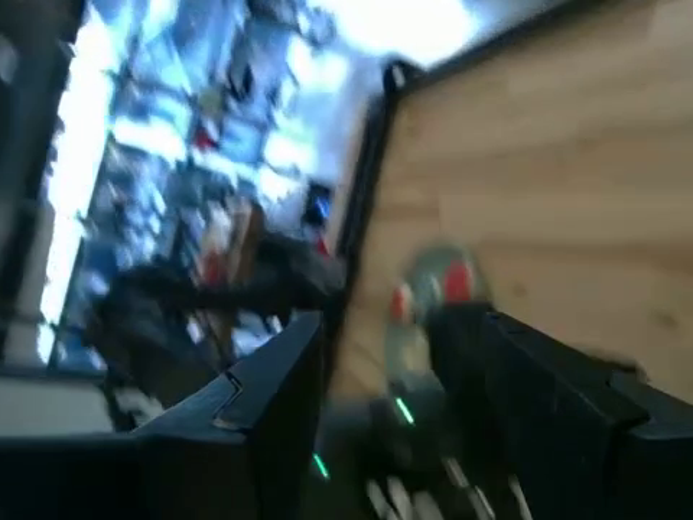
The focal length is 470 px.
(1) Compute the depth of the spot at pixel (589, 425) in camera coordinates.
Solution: Approximately 64 mm.
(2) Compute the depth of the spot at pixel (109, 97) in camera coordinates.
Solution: Approximately 3716 mm.
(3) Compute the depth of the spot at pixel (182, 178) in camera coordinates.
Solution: Approximately 3854 mm.
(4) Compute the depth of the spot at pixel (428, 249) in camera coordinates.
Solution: Approximately 573 mm.
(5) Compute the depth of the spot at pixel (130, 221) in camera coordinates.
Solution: Approximately 3740 mm.
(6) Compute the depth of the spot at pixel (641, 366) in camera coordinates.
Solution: Approximately 322 mm.
